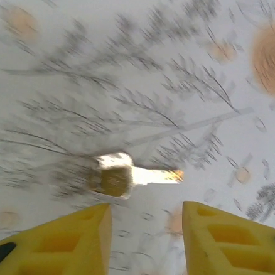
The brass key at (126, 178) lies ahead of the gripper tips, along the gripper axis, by 35 millimetres.
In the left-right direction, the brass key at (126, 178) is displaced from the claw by 10 millimetres to the left.
